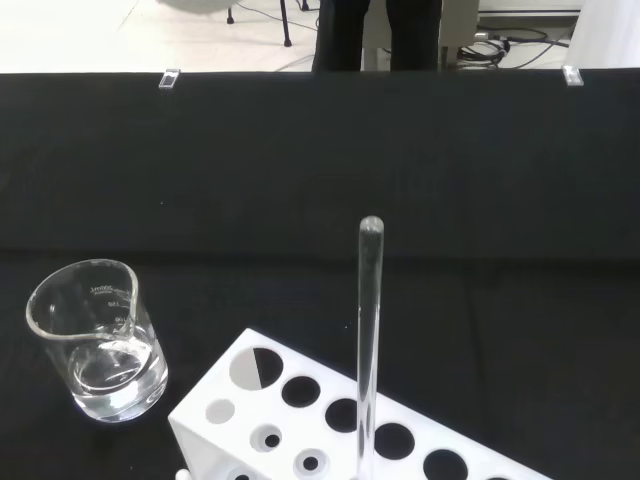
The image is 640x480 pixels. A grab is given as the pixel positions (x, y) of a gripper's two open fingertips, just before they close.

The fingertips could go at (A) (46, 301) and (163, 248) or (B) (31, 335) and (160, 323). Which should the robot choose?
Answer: B

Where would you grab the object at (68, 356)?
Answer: [[25, 356], [161, 296]]

